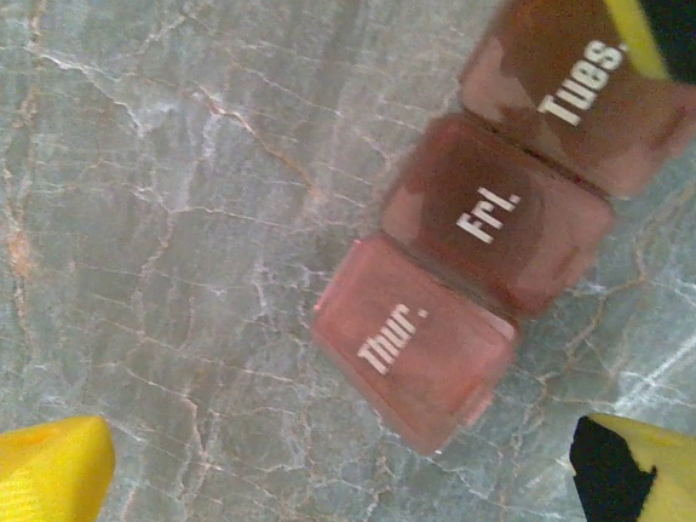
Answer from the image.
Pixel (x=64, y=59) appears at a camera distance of 13 cm.
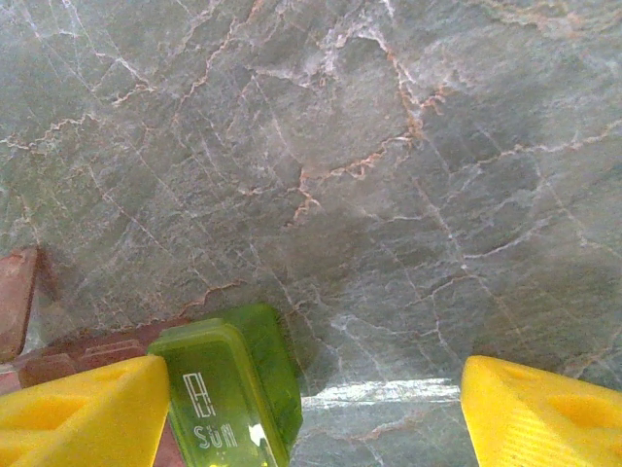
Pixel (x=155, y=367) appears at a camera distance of 9 cm.
